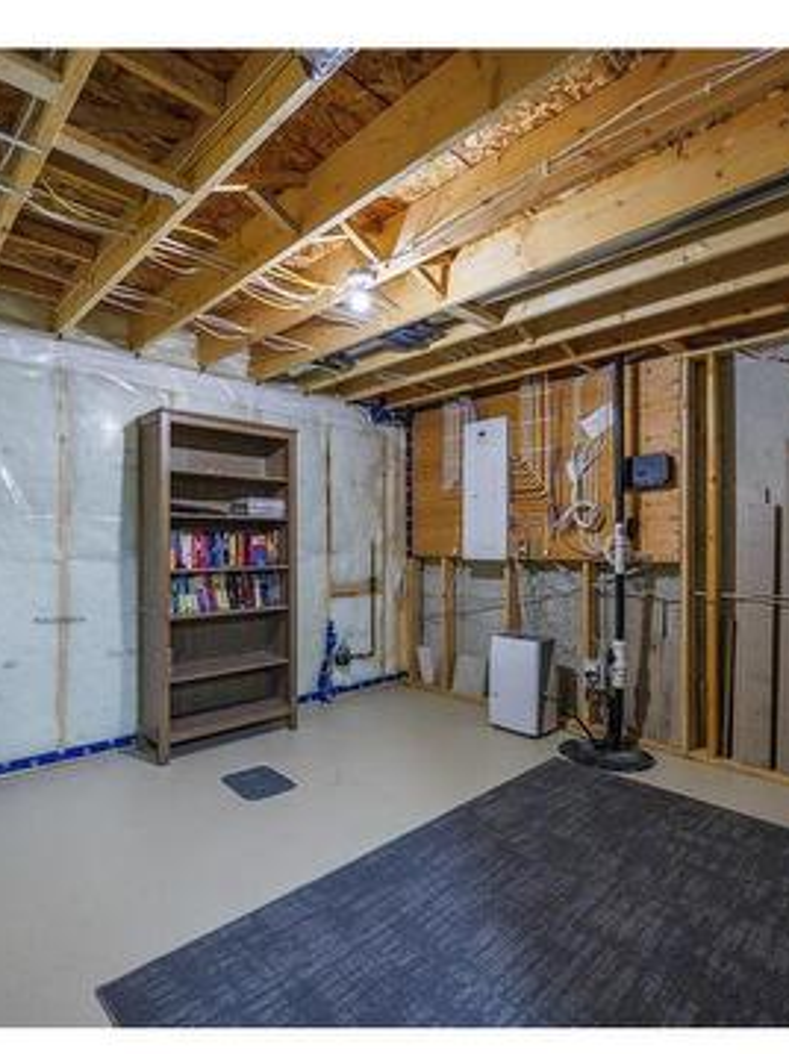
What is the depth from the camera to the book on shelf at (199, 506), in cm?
383.5
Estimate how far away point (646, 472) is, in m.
3.739
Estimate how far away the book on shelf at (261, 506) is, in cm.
402.7
